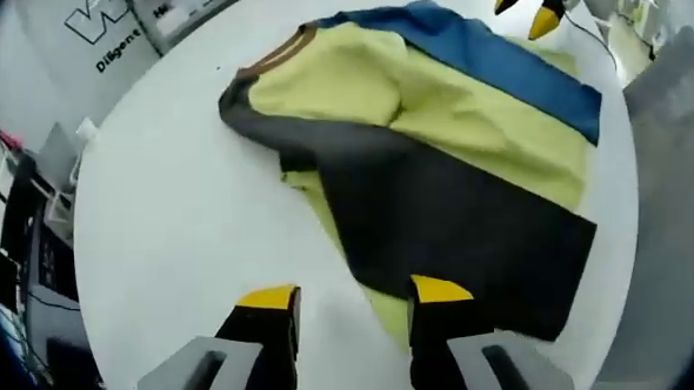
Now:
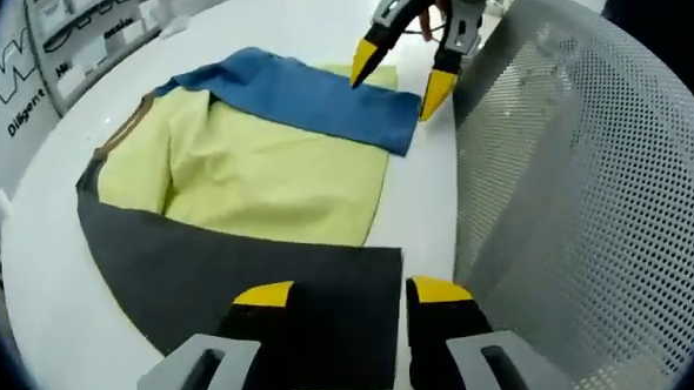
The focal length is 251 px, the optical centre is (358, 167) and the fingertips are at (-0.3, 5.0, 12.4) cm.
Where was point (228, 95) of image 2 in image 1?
[421, 42]
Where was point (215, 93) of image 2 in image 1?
[405, 36]
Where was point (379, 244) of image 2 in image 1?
[587, 217]
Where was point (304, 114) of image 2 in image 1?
[511, 83]
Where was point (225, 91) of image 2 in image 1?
[415, 36]
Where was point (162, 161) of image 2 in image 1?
[384, 81]
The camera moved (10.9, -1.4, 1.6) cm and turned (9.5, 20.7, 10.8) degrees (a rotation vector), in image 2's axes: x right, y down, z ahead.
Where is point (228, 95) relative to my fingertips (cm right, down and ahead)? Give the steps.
Match in image 1: (421, 42)
Lens distortion: too large to triangulate
Estimated depth ≈ 26.8 cm
Right of the camera ≈ -15.8 cm
Down from the camera ≈ -8.8 cm
From the fingertips = (right, down, depth) − fingertips = (-15.8, -8.8, 26.8) − (-0.3, 5.0, 12.4) = (-15.5, -13.8, 14.4) cm
Between the fingers? no
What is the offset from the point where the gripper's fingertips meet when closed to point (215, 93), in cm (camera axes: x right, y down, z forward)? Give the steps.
Match in image 1: (405, 36)
Lens distortion: too large to triangulate
Estimated depth ≈ 26.5 cm
Right of the camera ≈ -17.7 cm
Down from the camera ≈ -9.2 cm
From the fingertips = (right, down, depth) − fingertips = (-17.7, -9.2, 26.5) − (-0.3, 5.0, 12.4) = (-17.4, -14.2, 14.1) cm
Between the fingers? no
